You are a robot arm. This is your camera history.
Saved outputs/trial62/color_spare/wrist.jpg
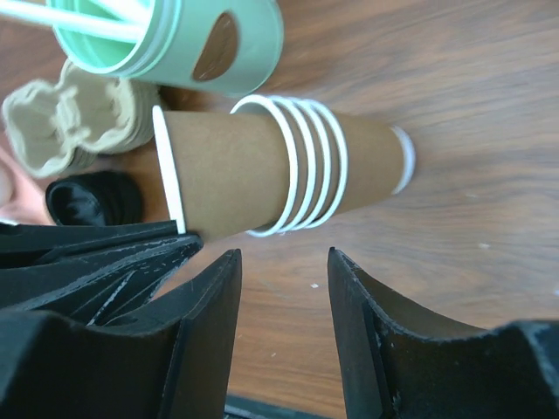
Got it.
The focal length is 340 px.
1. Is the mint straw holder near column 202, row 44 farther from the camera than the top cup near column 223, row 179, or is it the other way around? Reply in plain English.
I think the mint straw holder.
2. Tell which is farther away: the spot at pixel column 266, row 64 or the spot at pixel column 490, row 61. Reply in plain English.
the spot at pixel column 266, row 64
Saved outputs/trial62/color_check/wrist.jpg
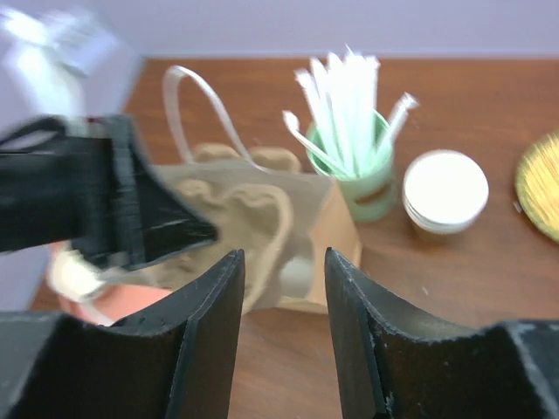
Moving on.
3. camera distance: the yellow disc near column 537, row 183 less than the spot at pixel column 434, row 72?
yes
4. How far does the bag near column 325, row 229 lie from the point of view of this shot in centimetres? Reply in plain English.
Roughly 28.2 cm.
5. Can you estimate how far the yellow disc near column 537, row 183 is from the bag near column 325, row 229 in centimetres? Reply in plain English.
It comes to 38.0 cm.
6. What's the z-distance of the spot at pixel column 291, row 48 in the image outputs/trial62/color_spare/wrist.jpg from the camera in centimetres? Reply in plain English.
About 32.7 cm.
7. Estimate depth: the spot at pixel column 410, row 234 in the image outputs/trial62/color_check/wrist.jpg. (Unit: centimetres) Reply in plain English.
Around 51.9 cm.
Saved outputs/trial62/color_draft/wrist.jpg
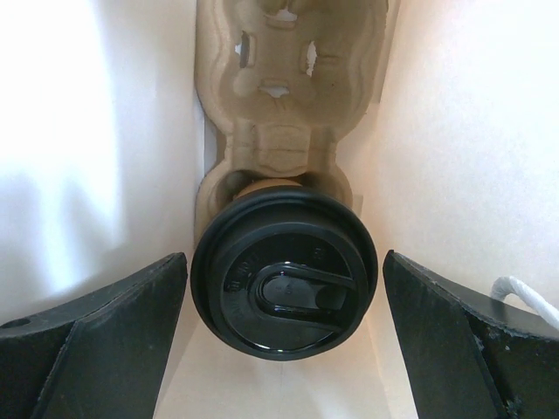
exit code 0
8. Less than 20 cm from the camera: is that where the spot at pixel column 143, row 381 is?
yes
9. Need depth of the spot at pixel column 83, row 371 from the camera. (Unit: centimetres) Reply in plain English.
The depth is 7.4 cm.
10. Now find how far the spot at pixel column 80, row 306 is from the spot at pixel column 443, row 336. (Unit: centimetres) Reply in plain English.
It's about 9.4 cm.
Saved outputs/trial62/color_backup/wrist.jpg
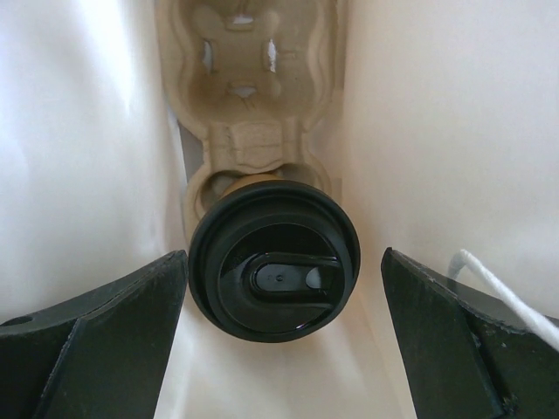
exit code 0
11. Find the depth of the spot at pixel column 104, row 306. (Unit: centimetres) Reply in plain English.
Its depth is about 8.5 cm.
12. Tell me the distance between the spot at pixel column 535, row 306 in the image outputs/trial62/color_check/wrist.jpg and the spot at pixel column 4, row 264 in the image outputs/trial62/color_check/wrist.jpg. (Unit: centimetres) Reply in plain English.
~91.2 cm
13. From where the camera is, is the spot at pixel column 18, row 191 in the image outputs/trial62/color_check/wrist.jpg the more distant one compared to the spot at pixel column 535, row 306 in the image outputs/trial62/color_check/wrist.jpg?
no
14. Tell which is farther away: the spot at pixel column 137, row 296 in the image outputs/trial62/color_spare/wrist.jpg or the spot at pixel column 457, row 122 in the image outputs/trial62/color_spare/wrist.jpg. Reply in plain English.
The spot at pixel column 457, row 122 in the image outputs/trial62/color_spare/wrist.jpg is farther.
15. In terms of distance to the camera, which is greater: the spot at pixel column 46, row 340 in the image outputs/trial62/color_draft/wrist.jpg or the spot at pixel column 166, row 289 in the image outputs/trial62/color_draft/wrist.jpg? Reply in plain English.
The farther one is the spot at pixel column 166, row 289 in the image outputs/trial62/color_draft/wrist.jpg.
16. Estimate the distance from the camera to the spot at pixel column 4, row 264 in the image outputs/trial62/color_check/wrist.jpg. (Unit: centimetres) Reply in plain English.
Depth: 67.2 cm.
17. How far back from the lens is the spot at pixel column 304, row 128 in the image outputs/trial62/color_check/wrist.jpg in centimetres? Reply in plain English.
Roughly 64.4 cm.
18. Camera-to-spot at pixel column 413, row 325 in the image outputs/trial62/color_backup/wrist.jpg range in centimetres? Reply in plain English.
Somewhere near 11.3 cm.
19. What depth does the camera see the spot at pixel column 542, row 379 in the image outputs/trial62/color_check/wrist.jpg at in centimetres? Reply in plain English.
Maybe 3.0 cm.
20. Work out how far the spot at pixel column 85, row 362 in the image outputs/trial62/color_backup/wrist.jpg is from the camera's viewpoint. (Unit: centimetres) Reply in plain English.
Looks like 7.4 cm.
